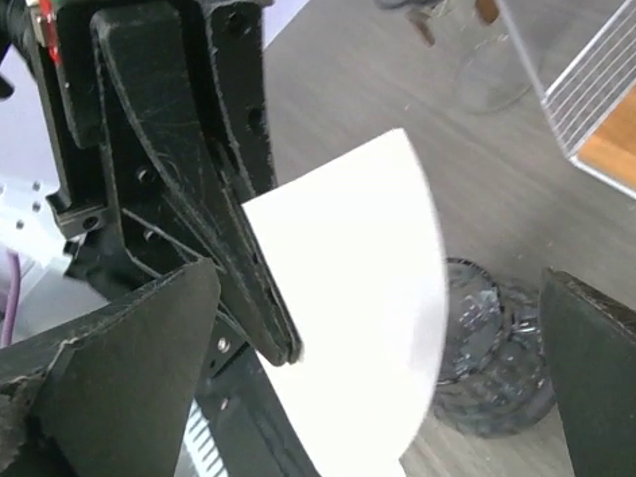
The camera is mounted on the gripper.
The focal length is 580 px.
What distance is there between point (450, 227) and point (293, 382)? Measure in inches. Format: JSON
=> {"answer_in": 11}
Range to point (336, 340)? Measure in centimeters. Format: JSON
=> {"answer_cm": 19}
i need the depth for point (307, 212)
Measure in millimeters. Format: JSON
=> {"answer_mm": 176}
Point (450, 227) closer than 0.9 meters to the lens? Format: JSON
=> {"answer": true}
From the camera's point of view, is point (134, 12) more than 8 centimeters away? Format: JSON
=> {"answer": true}
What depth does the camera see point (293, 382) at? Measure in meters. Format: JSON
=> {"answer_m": 0.22}
